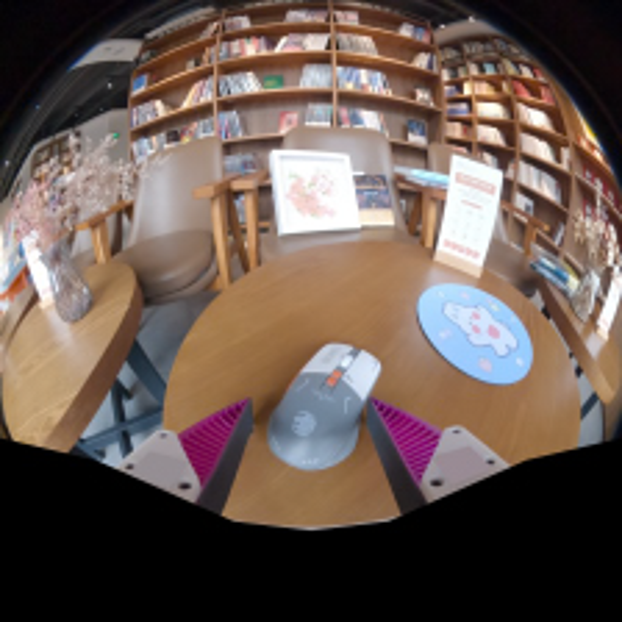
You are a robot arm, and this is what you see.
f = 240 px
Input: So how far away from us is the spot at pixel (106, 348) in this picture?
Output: About 23.7 cm.
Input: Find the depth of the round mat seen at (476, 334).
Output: Maybe 26.6 cm.
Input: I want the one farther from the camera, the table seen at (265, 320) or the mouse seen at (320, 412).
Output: the table
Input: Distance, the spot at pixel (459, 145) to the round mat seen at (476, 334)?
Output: About 375.7 cm, straight-line.
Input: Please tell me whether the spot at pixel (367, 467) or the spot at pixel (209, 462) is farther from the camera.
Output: The spot at pixel (367, 467), it's more distant.
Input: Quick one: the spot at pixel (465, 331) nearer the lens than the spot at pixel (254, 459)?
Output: No.
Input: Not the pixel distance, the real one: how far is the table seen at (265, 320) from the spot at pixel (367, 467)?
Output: roughly 20.2 cm
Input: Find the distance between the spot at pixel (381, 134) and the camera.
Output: 79.3 cm or so.
